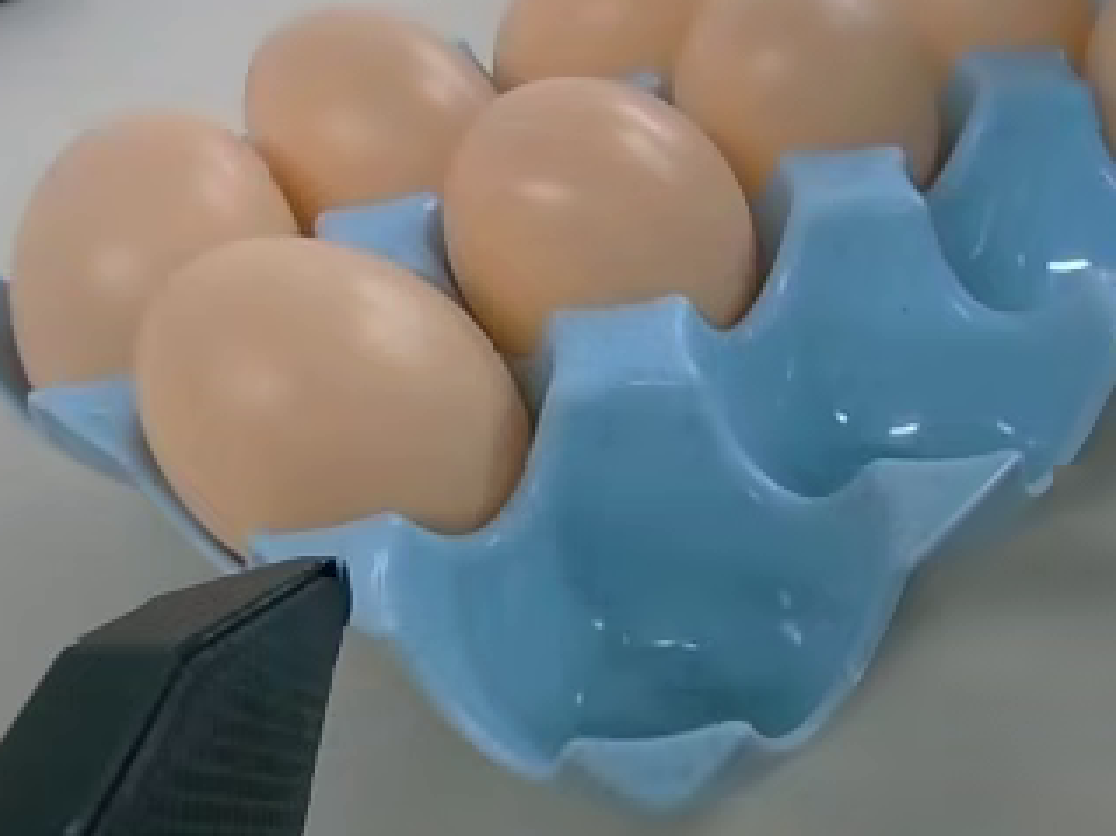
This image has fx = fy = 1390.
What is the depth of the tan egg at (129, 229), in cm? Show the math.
True span ≈ 3.6 cm
Endpoints: (14, 330), (236, 137)
Span in pixels = sqrt((236 - 14)^2 + (330 - 137)^2) = 294 px
Distance = focal length * true span / span in pixels = 1390 * 3.6 / 294 = 17.0 cm
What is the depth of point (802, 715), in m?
0.129
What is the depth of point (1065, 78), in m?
0.199
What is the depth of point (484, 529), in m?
0.140
